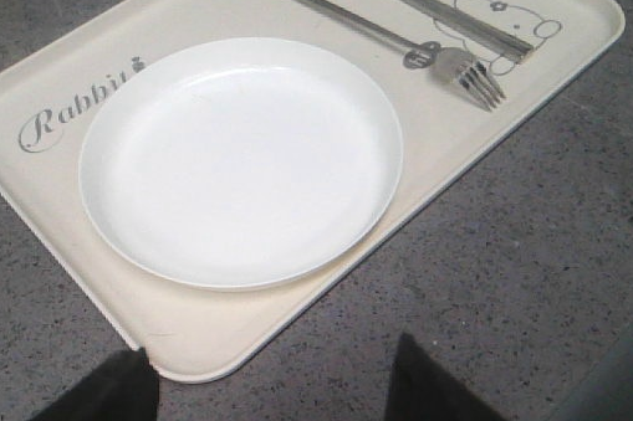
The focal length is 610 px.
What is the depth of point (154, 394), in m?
0.12
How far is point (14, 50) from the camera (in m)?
0.44
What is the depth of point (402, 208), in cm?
33.6
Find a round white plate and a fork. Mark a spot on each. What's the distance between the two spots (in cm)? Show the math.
Round white plate: pixel (239, 164), depth ≈ 36.2 cm
Fork: pixel (458, 67), depth ≈ 37.7 cm
Offset across the image ≈ 14.7 cm
Depth offset = 37.7 - 36.2 = 1.5 cm
Distance = √(offset across the image² + depth offset²) = √(14.7² + 1.5²) = 14.8 cm
